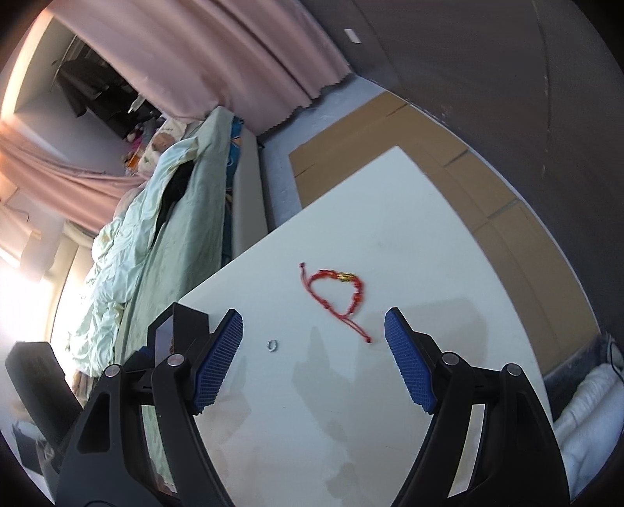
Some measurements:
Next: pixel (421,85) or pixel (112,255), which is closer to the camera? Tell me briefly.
Pixel (421,85), I think.
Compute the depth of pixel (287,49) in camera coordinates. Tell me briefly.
It's about 106.9 centimeters away.
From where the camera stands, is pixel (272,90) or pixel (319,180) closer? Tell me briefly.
It looks like pixel (319,180) is nearer.
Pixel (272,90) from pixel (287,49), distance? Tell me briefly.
~30.9 centimeters
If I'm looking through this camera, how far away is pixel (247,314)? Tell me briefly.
Somewhere near 28.0 centimeters.
